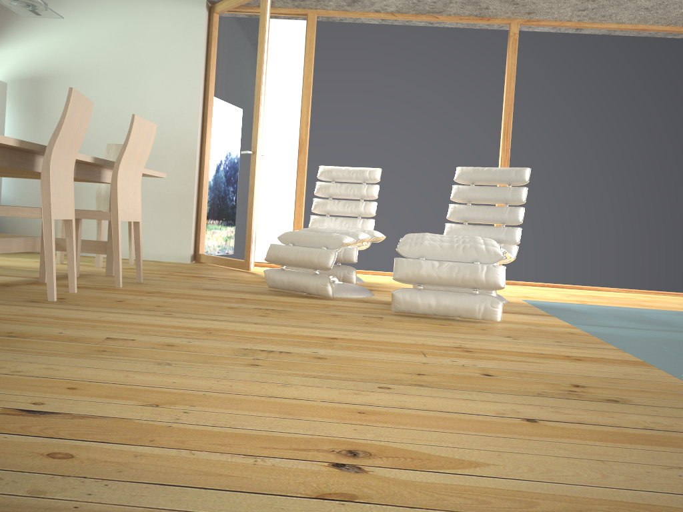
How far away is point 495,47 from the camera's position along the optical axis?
5477 mm

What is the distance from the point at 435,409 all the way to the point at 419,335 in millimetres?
1059

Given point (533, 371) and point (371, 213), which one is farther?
point (371, 213)

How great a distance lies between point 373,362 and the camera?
1.98 meters

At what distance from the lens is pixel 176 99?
18.0 feet

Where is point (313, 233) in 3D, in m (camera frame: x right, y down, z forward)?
(-0.18, -0.03, 3.77)

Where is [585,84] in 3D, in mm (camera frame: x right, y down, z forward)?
(2243, -1417, 5439)

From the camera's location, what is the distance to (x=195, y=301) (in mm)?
3102

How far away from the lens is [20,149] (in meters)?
2.90

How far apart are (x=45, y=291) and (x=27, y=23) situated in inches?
144

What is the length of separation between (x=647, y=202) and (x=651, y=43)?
1455mm

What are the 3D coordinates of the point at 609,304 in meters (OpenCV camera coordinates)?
(1.97, 0.49, 4.35)

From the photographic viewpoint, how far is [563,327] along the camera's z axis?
3049 millimetres

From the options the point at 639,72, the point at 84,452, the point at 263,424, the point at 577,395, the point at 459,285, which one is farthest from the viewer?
the point at 639,72

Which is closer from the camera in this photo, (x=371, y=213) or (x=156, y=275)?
(x=156, y=275)

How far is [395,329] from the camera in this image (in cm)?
267

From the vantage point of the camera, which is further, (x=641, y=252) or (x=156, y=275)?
(x=641, y=252)

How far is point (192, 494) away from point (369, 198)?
167 inches

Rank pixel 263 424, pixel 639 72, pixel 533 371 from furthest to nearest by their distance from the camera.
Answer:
pixel 639 72 → pixel 533 371 → pixel 263 424

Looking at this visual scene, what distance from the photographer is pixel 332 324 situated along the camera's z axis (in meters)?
2.68

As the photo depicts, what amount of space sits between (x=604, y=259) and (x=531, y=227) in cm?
73

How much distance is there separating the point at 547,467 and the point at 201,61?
509 cm

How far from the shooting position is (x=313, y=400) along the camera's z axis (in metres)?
1.52
